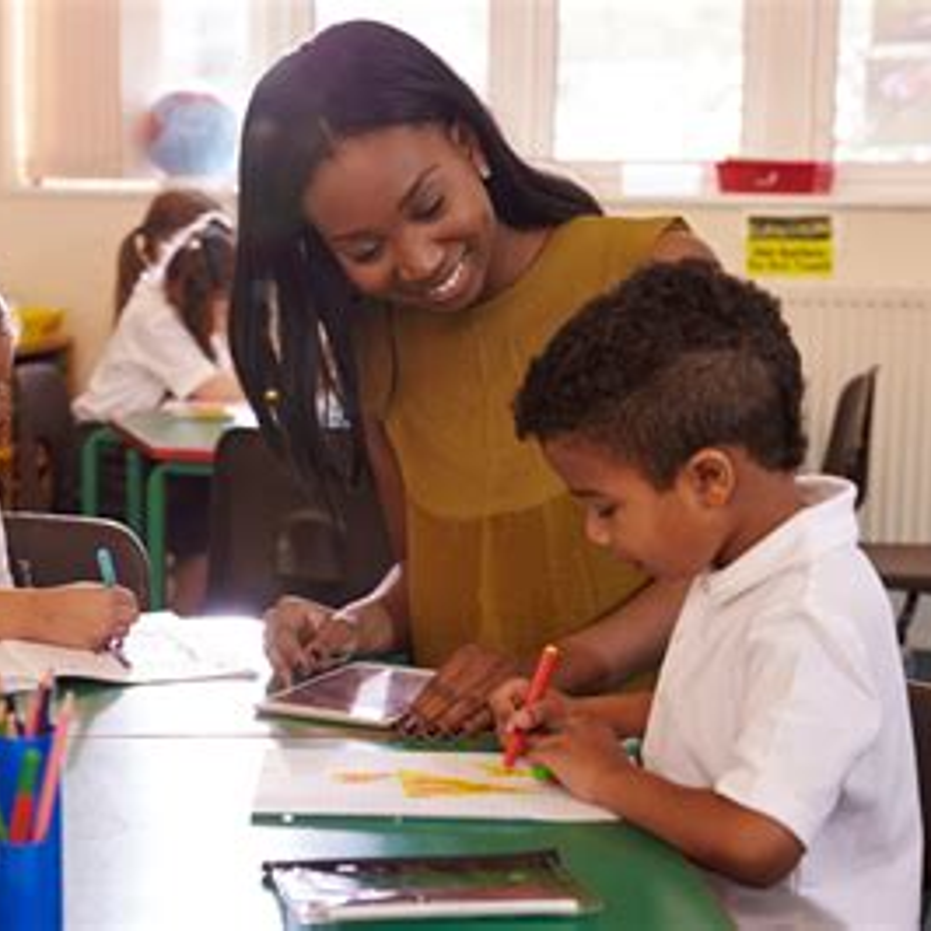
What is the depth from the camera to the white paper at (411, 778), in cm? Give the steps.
Edge pixels: (251, 812), (615, 816)
Physical span parallel to the image plane: about 29.0 cm
Apparent span = sqrt((615 - 251)^2 + (816 - 812)^2) = 364 px
Focal length: about 2210 px
Distance from the camera = focal length * physical span / apparent span = 2210 * 29.0 / 364 = 176.1 cm
